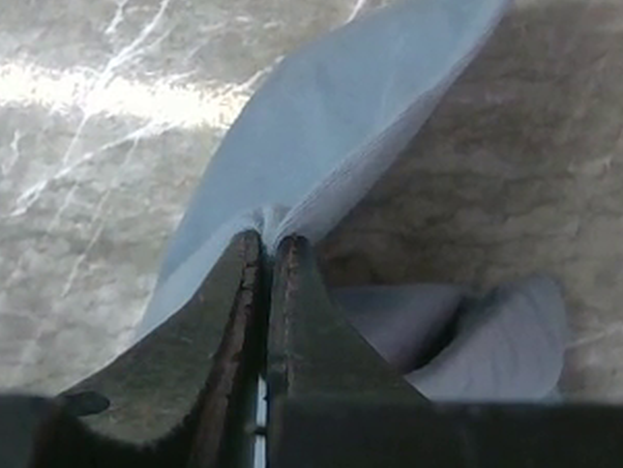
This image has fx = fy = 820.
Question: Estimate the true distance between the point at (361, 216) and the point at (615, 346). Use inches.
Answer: 4.4 inches

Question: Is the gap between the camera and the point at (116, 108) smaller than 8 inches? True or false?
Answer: false

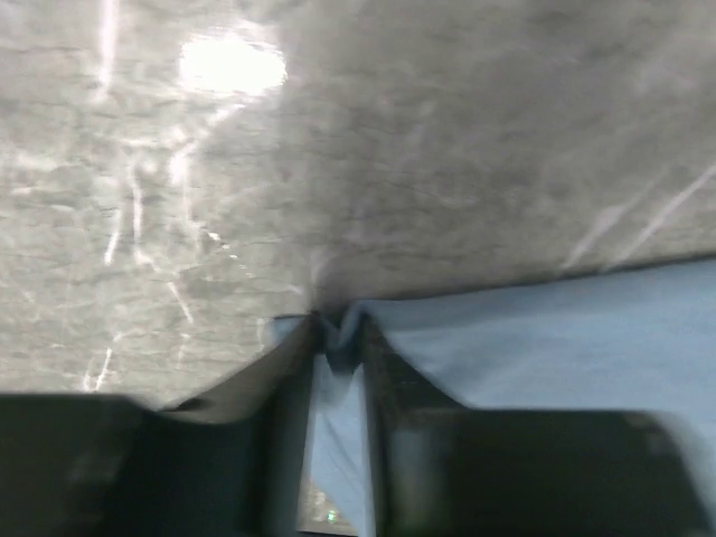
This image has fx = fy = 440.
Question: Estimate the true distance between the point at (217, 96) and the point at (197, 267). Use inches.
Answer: 2.3 inches

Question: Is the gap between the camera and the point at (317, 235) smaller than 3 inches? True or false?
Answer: false

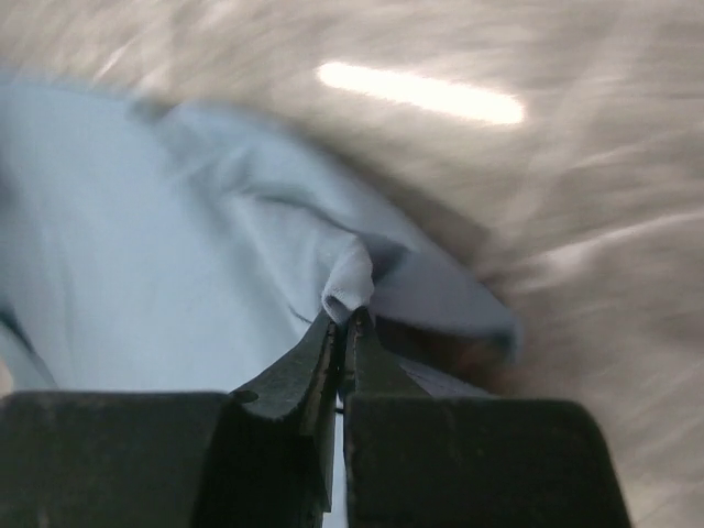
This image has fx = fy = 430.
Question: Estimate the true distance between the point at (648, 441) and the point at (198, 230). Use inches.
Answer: 10.4 inches

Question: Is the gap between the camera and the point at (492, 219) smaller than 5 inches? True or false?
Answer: false

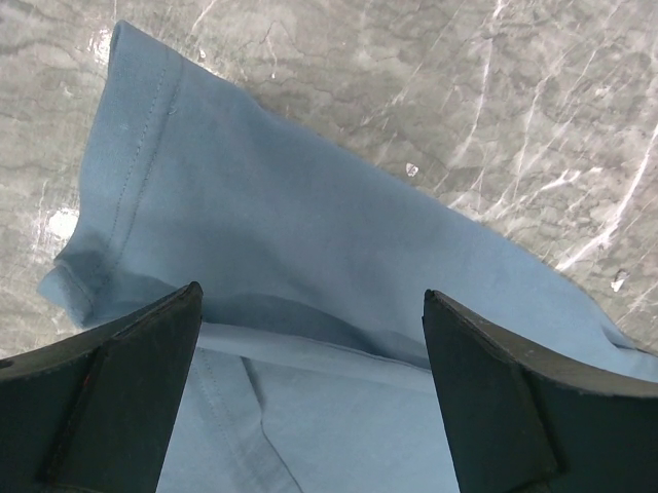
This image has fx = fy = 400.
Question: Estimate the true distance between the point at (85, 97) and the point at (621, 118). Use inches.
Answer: 11.0 inches

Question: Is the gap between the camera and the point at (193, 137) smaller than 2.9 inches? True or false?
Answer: false

